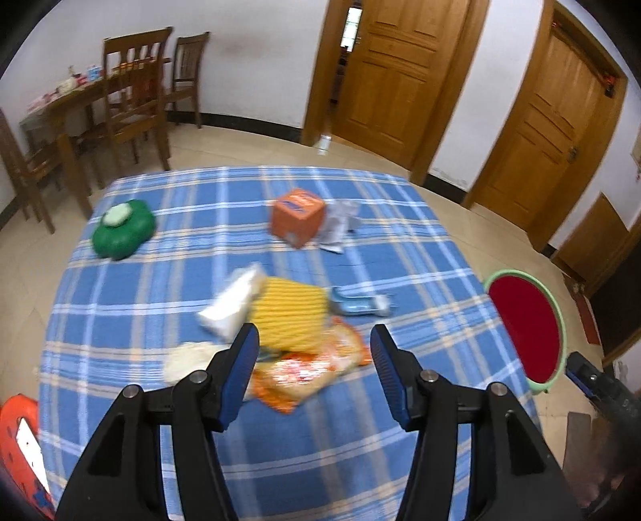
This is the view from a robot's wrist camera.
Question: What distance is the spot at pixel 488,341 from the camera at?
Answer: 23.6 centimeters

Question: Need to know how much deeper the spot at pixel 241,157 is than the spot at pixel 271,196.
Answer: 116.7 centimeters

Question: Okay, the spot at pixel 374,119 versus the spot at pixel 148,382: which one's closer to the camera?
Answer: The spot at pixel 148,382

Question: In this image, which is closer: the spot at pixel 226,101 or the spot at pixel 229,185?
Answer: The spot at pixel 229,185

